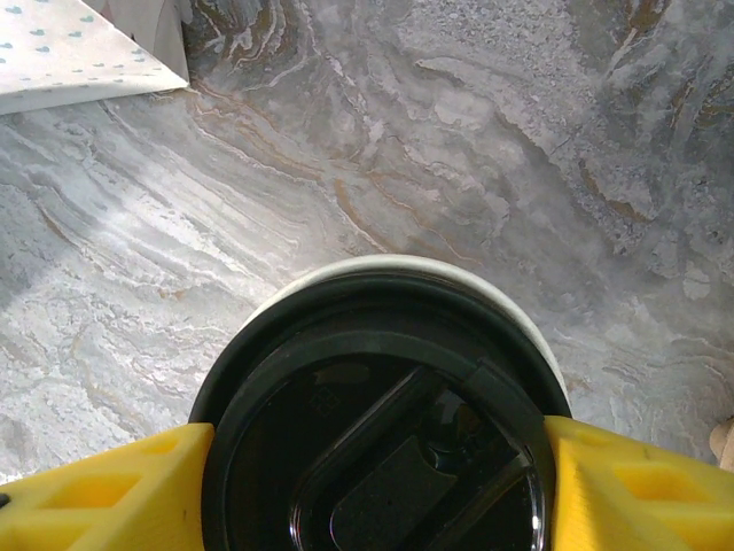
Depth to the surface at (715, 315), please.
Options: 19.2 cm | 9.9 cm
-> 19.2 cm
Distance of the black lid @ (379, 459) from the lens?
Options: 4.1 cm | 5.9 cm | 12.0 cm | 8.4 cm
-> 8.4 cm
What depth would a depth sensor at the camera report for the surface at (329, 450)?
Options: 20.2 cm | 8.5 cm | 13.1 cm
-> 8.5 cm
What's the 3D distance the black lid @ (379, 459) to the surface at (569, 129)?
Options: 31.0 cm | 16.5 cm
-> 16.5 cm
